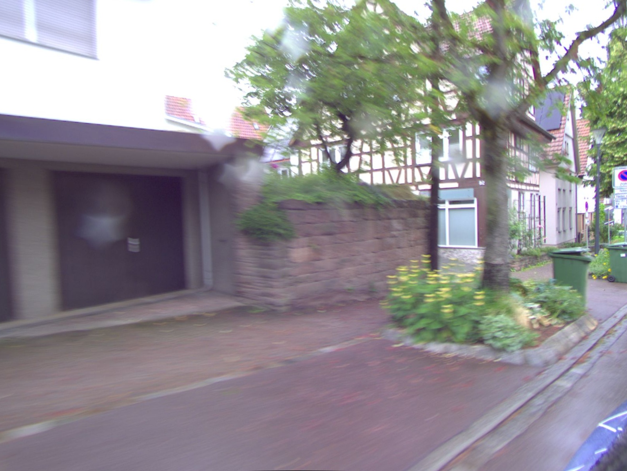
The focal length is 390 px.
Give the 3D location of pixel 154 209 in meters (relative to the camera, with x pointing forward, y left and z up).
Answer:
(7.62, 3.17, 0.49)

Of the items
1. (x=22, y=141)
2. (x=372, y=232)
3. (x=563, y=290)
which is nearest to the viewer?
(x=22, y=141)

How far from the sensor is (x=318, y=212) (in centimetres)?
704

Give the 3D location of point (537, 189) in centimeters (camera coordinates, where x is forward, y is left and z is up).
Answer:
(2055, -1157, 229)

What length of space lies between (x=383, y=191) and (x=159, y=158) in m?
4.68

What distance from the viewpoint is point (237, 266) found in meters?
7.17

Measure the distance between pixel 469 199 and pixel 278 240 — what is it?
13.8m

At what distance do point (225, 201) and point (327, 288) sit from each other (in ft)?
8.42

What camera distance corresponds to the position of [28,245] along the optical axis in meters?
6.10

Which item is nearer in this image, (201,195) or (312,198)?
(312,198)

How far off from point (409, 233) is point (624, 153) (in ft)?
59.9

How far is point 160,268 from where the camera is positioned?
7.74m

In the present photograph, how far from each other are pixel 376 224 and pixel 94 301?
18.1 ft

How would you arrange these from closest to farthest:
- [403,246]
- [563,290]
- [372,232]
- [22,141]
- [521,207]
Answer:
[22,141]
[563,290]
[372,232]
[403,246]
[521,207]

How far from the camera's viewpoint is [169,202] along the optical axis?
7838 millimetres

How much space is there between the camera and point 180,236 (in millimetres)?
8039

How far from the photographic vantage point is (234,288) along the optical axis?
748 centimetres

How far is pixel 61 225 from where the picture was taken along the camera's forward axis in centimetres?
641

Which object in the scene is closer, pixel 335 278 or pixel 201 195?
pixel 335 278

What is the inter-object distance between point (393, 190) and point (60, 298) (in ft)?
22.6

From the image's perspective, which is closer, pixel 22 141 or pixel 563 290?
pixel 22 141

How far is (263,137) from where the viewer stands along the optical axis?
219 inches

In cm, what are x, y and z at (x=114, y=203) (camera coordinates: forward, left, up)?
(708, 369, 56)
